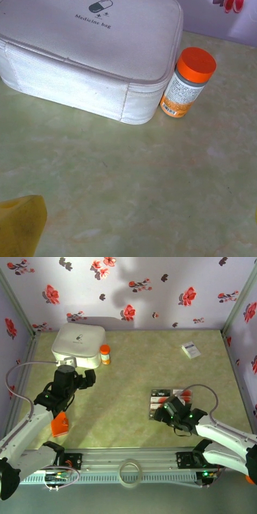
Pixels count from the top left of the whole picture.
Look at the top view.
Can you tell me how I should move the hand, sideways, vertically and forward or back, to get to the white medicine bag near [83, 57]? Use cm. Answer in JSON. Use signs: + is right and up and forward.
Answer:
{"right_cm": -8.6, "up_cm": 1.9, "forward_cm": 20.5}
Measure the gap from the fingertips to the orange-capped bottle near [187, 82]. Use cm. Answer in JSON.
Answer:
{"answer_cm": 22.2}
